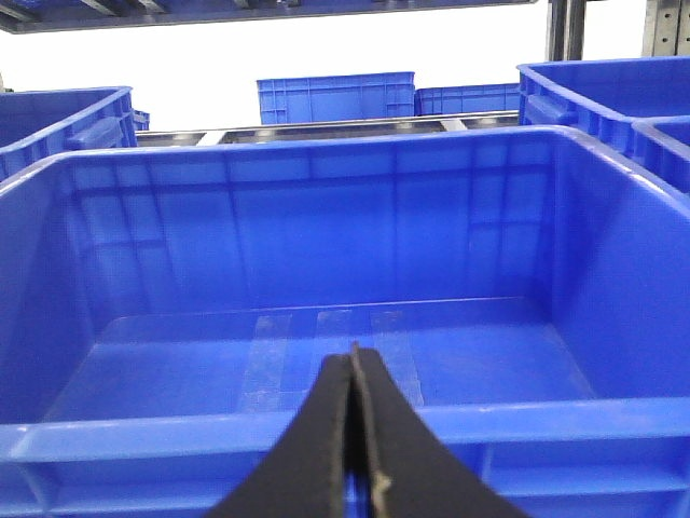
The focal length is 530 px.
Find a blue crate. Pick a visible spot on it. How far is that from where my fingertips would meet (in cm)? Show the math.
Where the fingertips would meet: at (355, 392), depth ≈ 11.7 cm
Blue crate: at (368, 96), depth ≈ 149.0 cm
Forward = object depth − fingertip depth = 149.0 − 11.7 = 137.3 cm
Right of the fingertips ≈ 7.1 cm
Down from the fingertips ≈ -45.2 cm
Straight-line distance = √(forward² + right² + down²) = √(137.3² + 7.1² + (-45.2)²) = 144.7 cm
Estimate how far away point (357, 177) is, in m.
0.45
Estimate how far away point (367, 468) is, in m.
0.08
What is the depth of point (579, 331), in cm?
41.1
